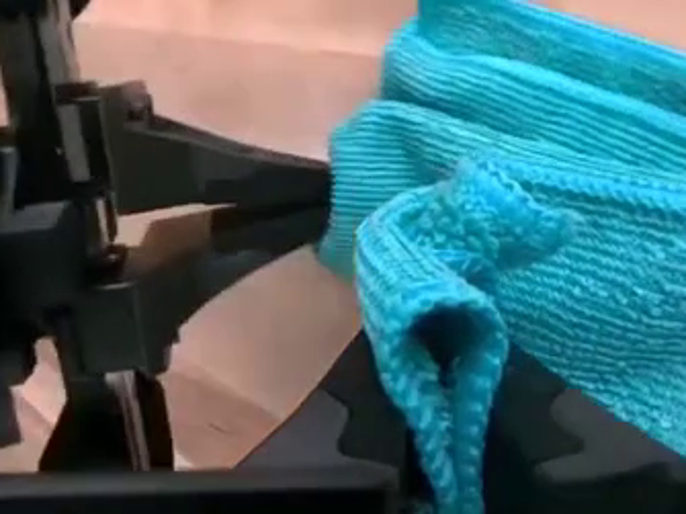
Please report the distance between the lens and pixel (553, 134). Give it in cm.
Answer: 15.3
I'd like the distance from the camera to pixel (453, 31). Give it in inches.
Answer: 6.9
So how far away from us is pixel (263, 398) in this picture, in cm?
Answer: 25.5
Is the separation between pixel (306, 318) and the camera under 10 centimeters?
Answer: Nope.
